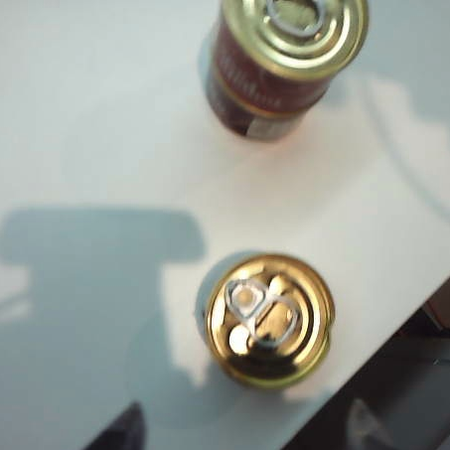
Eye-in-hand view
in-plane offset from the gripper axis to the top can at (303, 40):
Right 1.3 cm, up 6.3 cm.
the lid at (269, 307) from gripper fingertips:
9.0 cm.
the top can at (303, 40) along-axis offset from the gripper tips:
11.2 cm.
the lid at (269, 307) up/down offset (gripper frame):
Down 3.5 cm.
